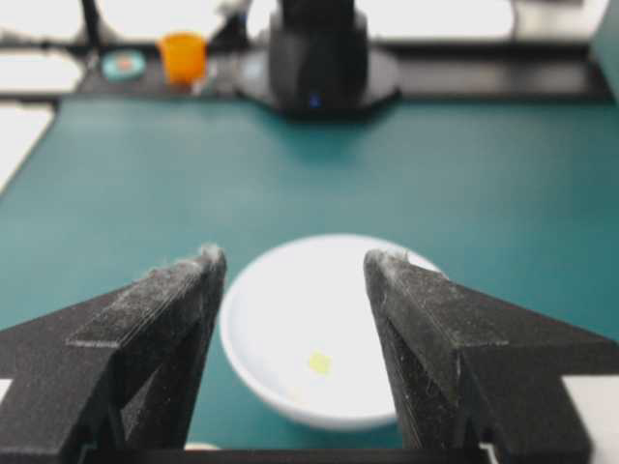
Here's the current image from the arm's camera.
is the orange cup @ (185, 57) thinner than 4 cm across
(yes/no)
No

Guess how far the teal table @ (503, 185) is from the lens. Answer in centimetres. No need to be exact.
Around 62 cm

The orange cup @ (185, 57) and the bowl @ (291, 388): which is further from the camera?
The orange cup

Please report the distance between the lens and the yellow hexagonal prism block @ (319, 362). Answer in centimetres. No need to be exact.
Around 42 cm

